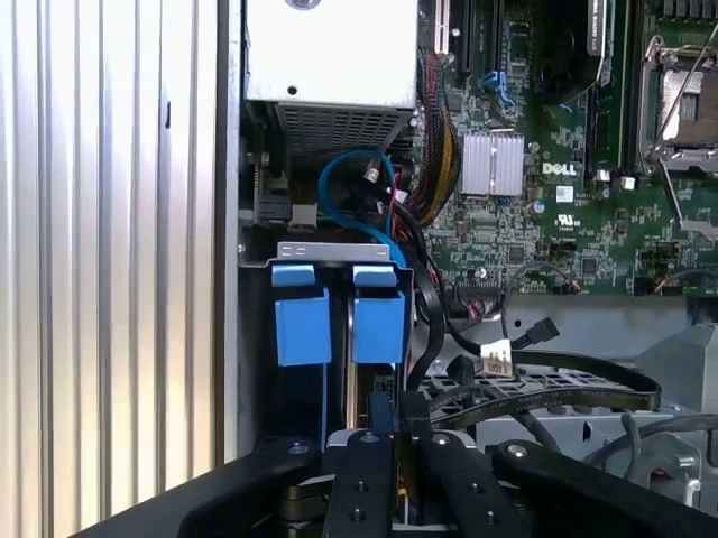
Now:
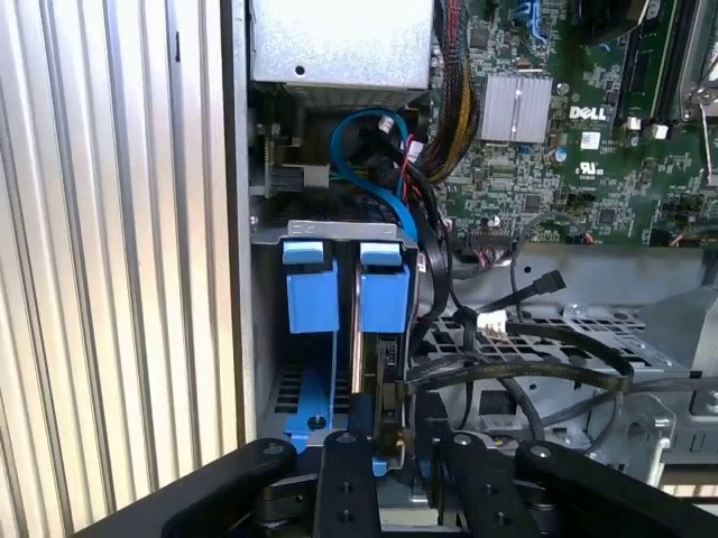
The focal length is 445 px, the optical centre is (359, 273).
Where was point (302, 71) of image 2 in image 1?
[294, 91]
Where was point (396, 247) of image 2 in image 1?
[390, 268]
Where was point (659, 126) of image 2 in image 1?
[626, 178]
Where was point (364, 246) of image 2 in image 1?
[356, 268]
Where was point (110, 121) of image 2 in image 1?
[95, 182]
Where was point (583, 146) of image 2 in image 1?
[559, 199]
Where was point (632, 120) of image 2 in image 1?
[601, 172]
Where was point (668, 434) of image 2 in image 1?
[696, 475]
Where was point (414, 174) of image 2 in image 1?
[401, 212]
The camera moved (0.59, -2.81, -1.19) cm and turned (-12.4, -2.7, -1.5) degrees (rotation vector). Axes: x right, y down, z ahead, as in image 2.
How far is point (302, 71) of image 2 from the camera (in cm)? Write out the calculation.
Match in image 1: (294, 91)
Lens distortion: small
Corrected for the turn = (294, 91) rotated by (12.4, 2.7, 1.5) degrees = (315, -35)
Shift in y = -35 − 71 = -106 px
Pixels from centre = -35 − 273 = -308 px
Depth = (focal length × move down − pixels from centre × move ahead) / shift = (445 × (-2.81) − (-308) × (-1.19)) / (-106) = (-1250.45 − 366.52) / (-106) = -1616.97 / (-106) = 15.3 cm
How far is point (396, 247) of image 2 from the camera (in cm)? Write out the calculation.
Match in image 1: (390, 268)
Lens distortion: small
Corrected for the turn = (390, 268) rotated by (12.4, 2.7, 1.5) degrees = (414, 171)
Shift in y = 171 − 247 = -76 px
Pixels from centre = 171 − 273 = -102 px
Depth = (focal length × move down − pixels from centre × move ahead) / shift = (445 × (-2.81) − (-102) × (-1.19)) / (-76) = (-1250.45 − 121.38) / (-76) = -1371.83 / (-76) = 18.1 cm
